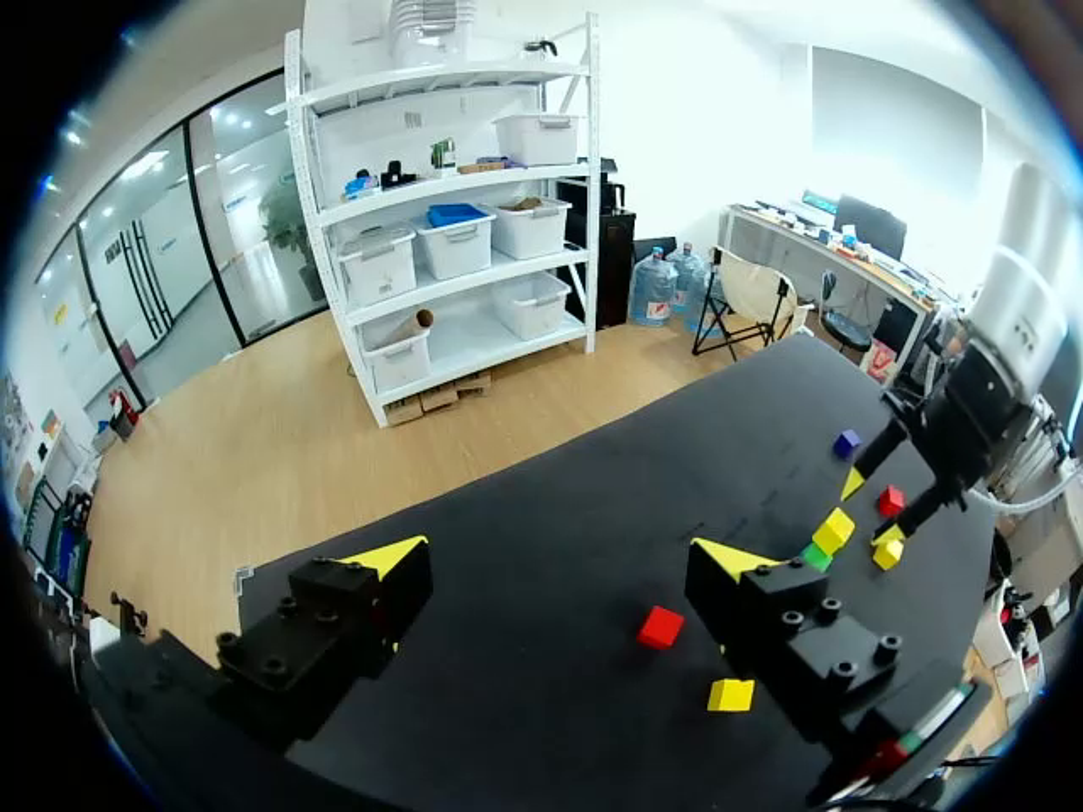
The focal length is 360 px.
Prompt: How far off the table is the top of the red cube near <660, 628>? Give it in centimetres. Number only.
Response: 3.0

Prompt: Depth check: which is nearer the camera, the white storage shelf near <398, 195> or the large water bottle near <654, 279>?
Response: white storage shelf

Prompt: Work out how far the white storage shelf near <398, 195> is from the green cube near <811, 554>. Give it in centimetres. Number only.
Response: 139.2

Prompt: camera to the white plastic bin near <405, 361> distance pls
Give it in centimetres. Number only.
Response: 138.5

